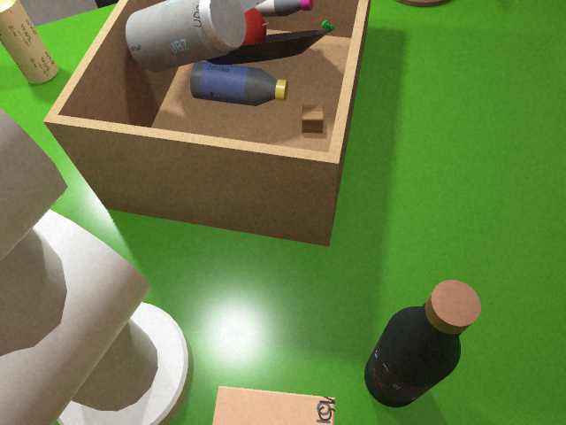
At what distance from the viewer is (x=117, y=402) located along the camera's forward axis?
41.7 cm

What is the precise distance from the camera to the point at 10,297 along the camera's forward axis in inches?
9.30

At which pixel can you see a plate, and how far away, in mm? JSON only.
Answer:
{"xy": [271, 48], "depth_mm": 569}

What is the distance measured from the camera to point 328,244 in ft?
1.824

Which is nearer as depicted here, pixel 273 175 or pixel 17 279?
pixel 17 279

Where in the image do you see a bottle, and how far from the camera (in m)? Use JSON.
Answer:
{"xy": [421, 344], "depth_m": 0.322}

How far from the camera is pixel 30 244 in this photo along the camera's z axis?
251mm

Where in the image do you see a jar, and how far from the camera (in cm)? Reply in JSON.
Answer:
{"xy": [185, 32], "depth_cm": 49.5}

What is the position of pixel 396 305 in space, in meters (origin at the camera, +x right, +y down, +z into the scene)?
(0.130, 0.107, 0.518)

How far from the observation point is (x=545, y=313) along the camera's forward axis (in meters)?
0.507

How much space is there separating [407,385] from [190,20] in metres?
0.417

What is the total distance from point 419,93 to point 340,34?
174 millimetres

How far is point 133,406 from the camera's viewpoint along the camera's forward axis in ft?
1.445

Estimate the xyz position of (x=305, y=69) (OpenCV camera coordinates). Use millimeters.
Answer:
(36, -228, 719)

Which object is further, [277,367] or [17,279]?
[277,367]

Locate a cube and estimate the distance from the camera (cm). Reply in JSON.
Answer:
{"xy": [312, 118], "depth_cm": 62.6}

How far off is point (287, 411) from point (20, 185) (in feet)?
0.513

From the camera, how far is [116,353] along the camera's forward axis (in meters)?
0.362

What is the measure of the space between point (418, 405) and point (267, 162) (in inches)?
11.48

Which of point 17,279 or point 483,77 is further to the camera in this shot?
point 483,77

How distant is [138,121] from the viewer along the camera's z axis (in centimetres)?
62.8
